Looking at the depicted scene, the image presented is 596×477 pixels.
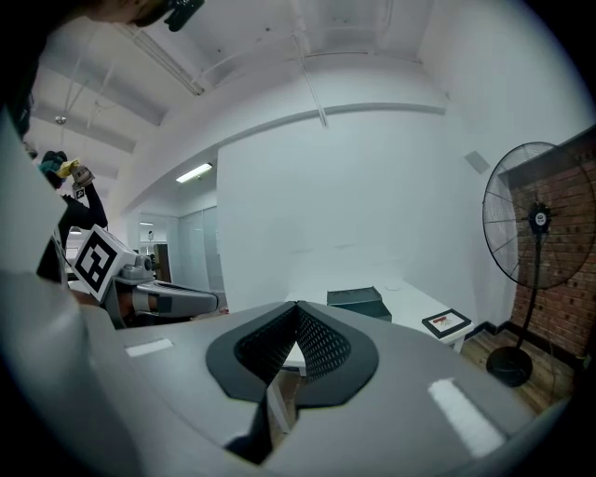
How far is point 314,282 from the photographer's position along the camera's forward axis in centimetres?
92.2

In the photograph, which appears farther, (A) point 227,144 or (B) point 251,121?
(A) point 227,144

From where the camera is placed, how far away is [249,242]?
3.427 ft

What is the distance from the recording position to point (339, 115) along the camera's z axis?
915 mm

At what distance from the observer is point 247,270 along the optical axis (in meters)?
1.042

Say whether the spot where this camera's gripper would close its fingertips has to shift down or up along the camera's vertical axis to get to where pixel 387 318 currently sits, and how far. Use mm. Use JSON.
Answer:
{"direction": "down", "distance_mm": 245}

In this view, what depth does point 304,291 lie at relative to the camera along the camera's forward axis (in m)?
0.936

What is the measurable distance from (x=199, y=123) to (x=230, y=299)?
2013 millimetres

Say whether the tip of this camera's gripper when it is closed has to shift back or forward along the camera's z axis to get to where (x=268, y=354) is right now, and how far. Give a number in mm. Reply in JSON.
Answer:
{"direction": "back", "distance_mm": 37}

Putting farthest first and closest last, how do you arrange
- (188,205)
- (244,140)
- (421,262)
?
(188,205) > (244,140) > (421,262)

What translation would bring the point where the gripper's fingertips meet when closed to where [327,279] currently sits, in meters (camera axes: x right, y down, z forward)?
(0.199, 0.242, 0.798)

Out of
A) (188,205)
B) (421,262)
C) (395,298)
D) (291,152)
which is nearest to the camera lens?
(395,298)

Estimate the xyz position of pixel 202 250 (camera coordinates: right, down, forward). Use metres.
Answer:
(-2.553, 0.383, 3.311)

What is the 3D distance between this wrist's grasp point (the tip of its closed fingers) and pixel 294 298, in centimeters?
81.3

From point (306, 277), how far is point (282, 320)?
0.881 m

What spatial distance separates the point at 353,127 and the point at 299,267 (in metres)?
1.142

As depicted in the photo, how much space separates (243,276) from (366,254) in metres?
0.916

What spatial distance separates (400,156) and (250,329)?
1.234 metres

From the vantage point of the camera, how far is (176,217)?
11.930 feet

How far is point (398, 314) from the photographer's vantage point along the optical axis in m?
0.468

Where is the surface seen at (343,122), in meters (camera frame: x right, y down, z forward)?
(0.352, -0.895, 0.907)

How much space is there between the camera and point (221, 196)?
1130mm

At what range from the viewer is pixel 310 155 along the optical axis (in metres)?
0.958

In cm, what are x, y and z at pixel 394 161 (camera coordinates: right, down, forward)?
(68.1, -52.8, 81.9)

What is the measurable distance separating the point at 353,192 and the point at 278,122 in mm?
868

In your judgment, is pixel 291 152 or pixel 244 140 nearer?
pixel 291 152

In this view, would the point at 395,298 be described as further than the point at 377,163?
No
